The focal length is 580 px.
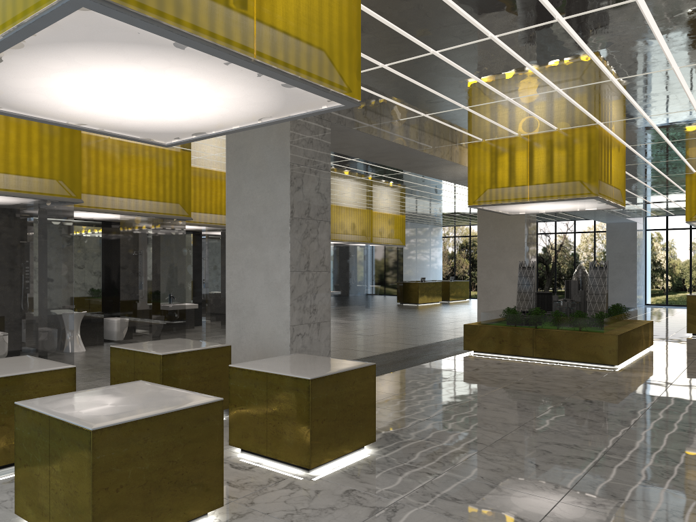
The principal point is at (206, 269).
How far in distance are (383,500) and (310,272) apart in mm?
5615

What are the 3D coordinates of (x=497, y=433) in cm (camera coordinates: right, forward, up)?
(427, 854, -241)

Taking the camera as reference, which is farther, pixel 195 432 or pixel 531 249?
pixel 531 249

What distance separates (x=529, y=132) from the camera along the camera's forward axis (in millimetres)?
14755

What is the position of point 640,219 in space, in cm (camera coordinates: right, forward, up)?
(2793, 3735, 326)

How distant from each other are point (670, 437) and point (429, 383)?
14.2 ft

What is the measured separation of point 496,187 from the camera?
51.1ft

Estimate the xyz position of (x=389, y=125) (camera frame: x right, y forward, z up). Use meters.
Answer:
(4.23, 13.40, 3.34)

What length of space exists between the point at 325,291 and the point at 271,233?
166cm

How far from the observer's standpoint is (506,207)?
16.4 m

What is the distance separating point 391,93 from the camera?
37.8ft

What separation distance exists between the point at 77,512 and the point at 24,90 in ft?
12.8

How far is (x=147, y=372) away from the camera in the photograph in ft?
28.8

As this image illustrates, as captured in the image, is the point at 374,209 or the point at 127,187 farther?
the point at 374,209

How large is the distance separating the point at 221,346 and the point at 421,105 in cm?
704

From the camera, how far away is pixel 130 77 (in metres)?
5.25

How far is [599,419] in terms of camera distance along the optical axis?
933cm

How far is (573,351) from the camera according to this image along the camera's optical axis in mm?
14631

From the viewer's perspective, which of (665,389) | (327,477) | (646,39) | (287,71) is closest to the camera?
(287,71)

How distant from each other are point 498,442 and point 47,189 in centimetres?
946

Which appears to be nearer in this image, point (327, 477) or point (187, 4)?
point (187, 4)

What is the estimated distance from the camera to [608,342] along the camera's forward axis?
556 inches

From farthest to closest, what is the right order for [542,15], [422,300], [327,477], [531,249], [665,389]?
[422,300], [531,249], [665,389], [542,15], [327,477]
